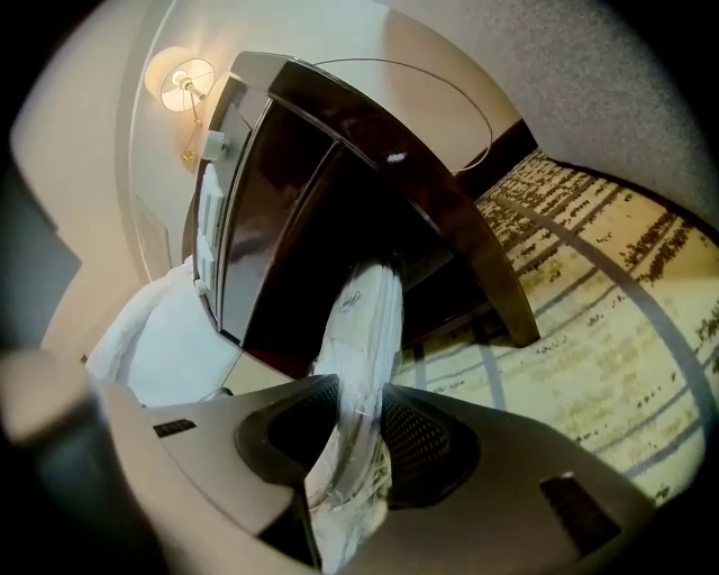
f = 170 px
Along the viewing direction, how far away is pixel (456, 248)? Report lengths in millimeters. 122 mm
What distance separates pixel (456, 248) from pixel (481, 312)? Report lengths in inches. 3.4 in
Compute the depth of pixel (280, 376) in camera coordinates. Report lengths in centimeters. 42.6 cm
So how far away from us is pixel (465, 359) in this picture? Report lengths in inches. 9.2 in
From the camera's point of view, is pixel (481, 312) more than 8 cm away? yes
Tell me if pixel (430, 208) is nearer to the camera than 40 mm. no
